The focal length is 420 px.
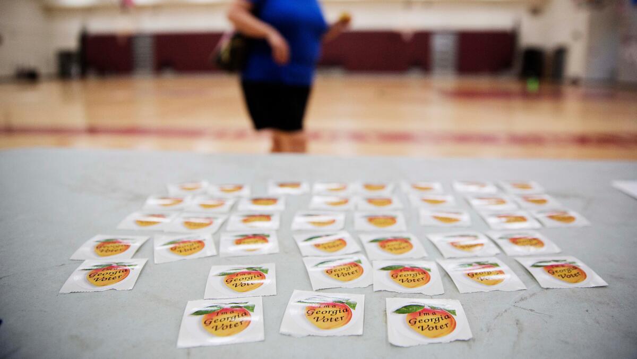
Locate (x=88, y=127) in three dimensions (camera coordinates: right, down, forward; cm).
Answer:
(-202, -46, 372)

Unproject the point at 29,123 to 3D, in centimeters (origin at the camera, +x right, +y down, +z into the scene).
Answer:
(-265, -52, 388)

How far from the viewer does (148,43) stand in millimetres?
13758

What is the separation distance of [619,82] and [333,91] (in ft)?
22.2

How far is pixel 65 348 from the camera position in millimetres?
342

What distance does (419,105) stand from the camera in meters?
5.65

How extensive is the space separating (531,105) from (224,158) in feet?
18.1

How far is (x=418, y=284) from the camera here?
0.45 meters

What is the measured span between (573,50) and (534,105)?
21.3 feet

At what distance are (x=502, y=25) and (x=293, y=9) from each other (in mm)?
12784

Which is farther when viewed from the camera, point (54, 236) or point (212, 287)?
point (54, 236)

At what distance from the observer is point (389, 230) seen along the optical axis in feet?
1.91

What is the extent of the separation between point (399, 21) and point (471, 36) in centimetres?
215

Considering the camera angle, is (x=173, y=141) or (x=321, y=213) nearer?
(x=321, y=213)

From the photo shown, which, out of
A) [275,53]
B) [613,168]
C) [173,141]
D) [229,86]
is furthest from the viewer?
[229,86]

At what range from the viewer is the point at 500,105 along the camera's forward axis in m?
5.63

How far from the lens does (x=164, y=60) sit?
13.8m

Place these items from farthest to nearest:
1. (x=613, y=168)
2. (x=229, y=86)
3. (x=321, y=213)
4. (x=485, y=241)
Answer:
(x=229, y=86) → (x=613, y=168) → (x=321, y=213) → (x=485, y=241)

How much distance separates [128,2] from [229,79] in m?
3.37

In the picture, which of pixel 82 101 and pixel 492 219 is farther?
pixel 82 101

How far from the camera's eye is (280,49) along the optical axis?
1.17m

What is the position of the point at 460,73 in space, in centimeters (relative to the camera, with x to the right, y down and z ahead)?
(439, -328, 1307)

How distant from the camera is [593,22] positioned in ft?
31.7
